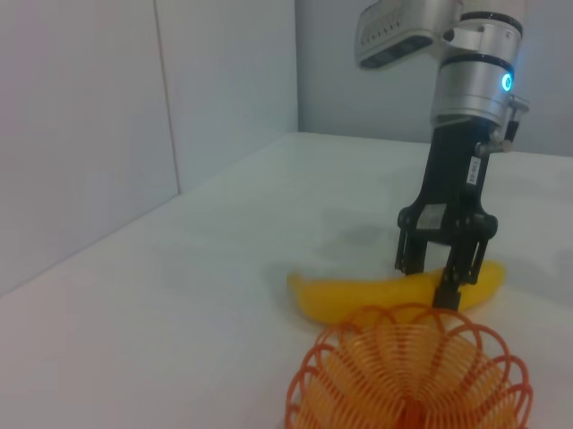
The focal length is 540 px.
Prompt: In this picture, how far from the camera is the spot at pixel <235, 402> (centimetres)?
Response: 36.2 centimeters

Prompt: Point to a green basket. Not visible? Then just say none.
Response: none

Prompt: Where in the image do you see a banana, and how far from the camera (in centimetres)? Not visible? Then just say none.
Response: <358, 296>, 42.6 centimeters

